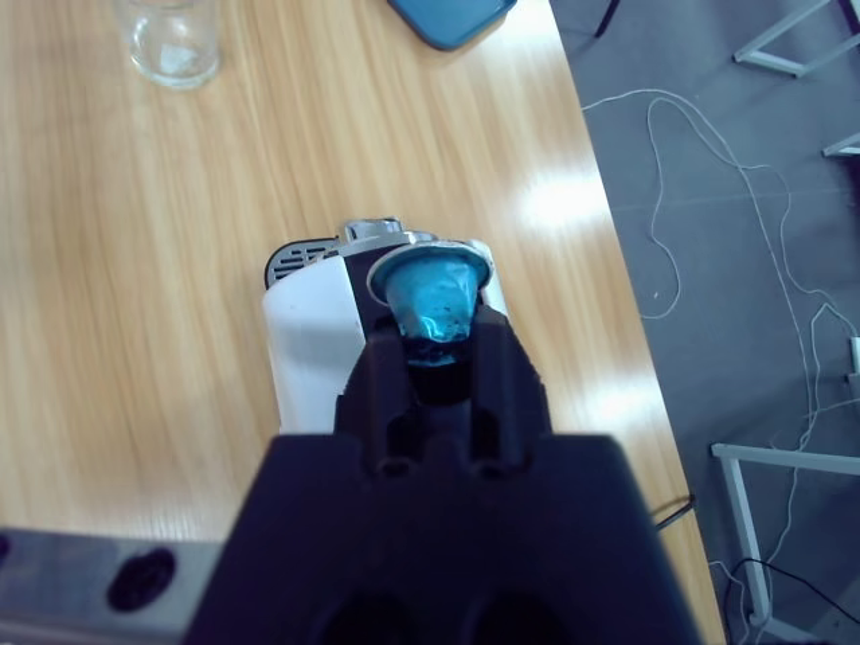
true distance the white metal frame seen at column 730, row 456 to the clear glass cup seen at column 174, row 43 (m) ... 1.933
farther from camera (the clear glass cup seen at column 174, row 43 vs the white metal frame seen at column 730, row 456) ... white metal frame
